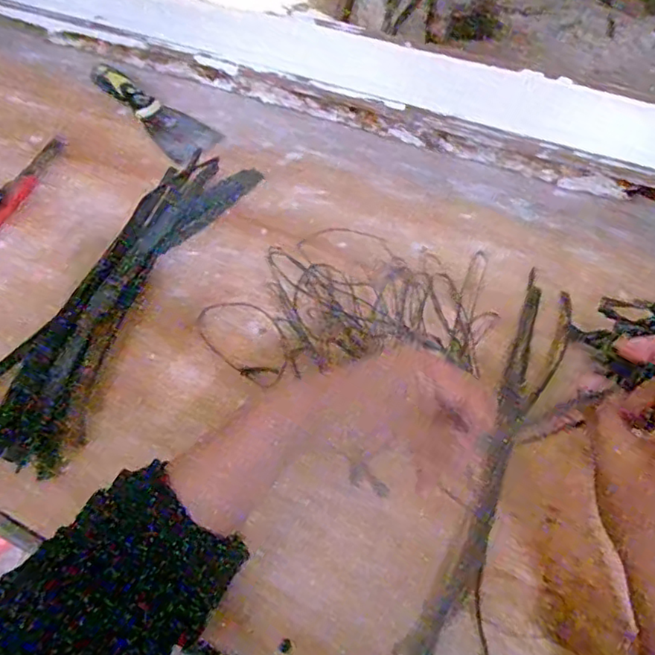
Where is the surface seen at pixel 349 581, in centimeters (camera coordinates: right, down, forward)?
(1.3, 15.6, 37.7)

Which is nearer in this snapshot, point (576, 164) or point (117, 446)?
point (117, 446)

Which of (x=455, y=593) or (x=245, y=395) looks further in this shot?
(x=245, y=395)

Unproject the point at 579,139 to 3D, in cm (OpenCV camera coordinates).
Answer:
(25.8, -19.3, 59.7)

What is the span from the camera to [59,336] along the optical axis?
1.535 feet

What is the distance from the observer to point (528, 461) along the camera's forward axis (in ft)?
1.324

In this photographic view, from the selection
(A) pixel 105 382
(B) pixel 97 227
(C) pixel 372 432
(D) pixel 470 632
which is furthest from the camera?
(B) pixel 97 227

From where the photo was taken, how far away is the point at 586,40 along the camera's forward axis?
2.241 meters

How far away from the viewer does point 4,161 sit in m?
0.641

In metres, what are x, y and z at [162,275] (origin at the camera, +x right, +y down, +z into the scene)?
(-0.144, -0.046, 0.519)

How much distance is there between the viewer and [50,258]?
21.42 inches

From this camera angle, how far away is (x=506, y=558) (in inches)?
14.90

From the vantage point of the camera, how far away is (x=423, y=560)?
381 mm

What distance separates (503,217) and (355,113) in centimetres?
18.8

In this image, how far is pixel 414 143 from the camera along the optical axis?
0.587 meters

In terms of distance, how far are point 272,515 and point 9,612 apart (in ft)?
0.512

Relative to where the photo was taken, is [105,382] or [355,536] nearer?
[355,536]

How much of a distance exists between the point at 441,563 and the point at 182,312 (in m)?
0.277

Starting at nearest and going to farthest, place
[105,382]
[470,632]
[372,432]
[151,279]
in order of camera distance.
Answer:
[470,632]
[372,432]
[105,382]
[151,279]

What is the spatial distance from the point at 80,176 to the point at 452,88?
39.4 centimetres

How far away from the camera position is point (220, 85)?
652 millimetres

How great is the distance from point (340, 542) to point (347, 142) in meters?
0.400

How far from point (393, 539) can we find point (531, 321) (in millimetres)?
203
